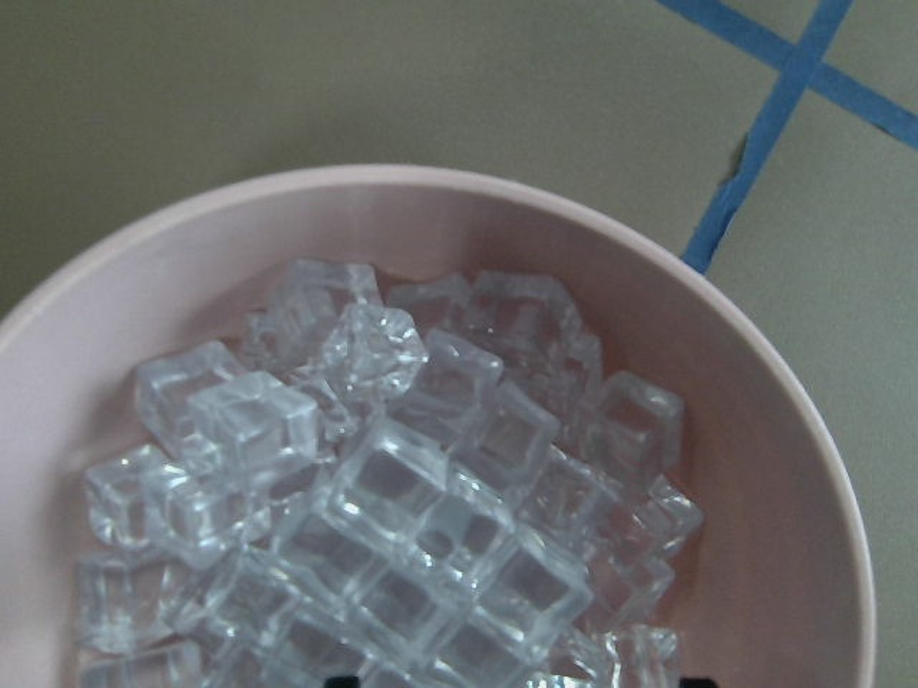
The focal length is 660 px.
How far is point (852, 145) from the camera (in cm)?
22.4
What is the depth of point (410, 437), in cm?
17.0
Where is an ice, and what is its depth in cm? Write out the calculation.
Pixel: (112, 483)
Edge pixels: (109, 543), (128, 452)
Apparent size = √((128 - 109)² + (543 - 452)²) = 93 px
True size ≈ 2.5 cm
Depth = focal length × true size / apparent size = 660 × 2.5 / 93 = 17.7 cm
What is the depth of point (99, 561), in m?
0.177
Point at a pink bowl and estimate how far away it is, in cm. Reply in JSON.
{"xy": [772, 608], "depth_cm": 16.3}
